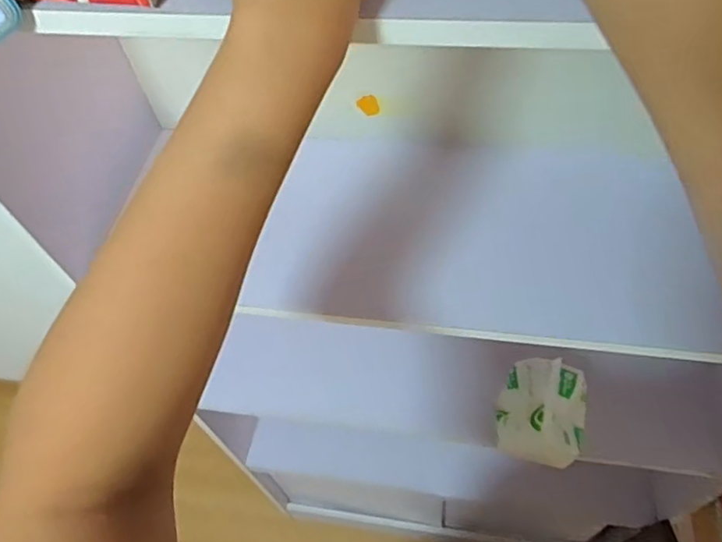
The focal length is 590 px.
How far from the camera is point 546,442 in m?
0.743

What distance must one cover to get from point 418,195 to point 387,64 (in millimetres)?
153

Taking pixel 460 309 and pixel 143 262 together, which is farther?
pixel 460 309

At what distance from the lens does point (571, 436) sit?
75.2 cm

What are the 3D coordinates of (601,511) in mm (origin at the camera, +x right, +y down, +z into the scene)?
(438, 437, 1089)

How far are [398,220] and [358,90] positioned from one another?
0.522 ft

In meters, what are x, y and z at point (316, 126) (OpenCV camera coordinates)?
(-0.050, -0.165, 0.671)

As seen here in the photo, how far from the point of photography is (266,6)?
0.262 metres

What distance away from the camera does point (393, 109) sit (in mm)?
649

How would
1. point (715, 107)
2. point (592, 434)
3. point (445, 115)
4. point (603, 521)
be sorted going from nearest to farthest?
point (715, 107) < point (445, 115) < point (592, 434) < point (603, 521)

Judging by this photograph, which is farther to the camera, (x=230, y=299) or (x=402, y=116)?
(x=402, y=116)

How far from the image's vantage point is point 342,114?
0.662 m

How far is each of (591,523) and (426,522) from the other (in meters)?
0.430

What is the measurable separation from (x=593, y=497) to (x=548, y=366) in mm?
450

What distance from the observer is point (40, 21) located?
1.113 feet

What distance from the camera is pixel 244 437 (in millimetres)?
1164

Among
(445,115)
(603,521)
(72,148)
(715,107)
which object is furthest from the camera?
(603,521)

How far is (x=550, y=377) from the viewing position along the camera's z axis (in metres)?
0.787

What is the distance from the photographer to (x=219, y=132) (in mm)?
259

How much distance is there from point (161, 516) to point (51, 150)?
1.203 feet

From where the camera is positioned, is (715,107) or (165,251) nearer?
(715,107)

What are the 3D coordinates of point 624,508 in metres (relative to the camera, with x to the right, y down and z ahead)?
(0.464, 0.415, 1.049)

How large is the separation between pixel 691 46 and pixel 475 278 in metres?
0.524
